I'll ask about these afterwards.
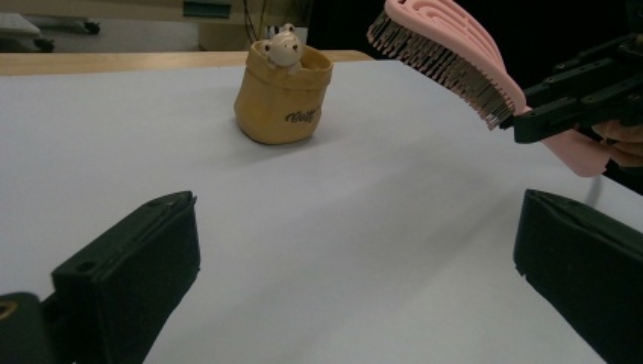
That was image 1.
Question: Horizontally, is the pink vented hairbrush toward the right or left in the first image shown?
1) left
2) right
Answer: 2

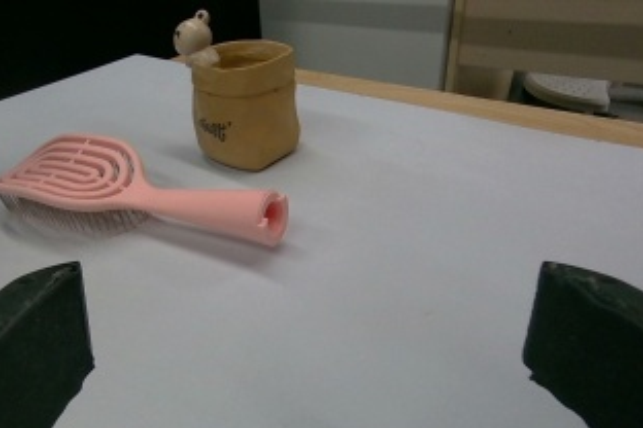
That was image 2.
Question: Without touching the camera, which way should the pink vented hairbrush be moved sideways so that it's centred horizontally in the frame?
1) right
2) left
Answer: 1

